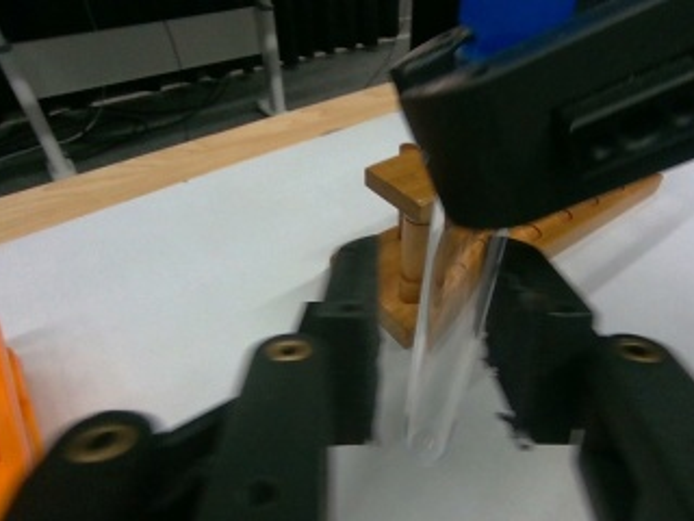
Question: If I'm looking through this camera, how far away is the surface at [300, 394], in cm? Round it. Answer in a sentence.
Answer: The surface at [300, 394] has a depth from the camera of 6 centimetres.

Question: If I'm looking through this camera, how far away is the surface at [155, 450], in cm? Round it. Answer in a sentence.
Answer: The surface at [155, 450] has a depth from the camera of 6 centimetres.

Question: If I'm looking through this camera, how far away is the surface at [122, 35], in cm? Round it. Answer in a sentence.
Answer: The surface at [122, 35] has a depth from the camera of 148 centimetres.

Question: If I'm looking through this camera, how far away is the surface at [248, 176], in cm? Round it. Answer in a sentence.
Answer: The surface at [248, 176] has a depth from the camera of 36 centimetres.

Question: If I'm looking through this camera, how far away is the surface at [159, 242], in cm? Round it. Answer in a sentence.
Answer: The surface at [159, 242] has a depth from the camera of 30 centimetres.

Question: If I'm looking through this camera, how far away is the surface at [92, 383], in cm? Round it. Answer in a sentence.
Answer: The surface at [92, 383] has a depth from the camera of 23 centimetres.

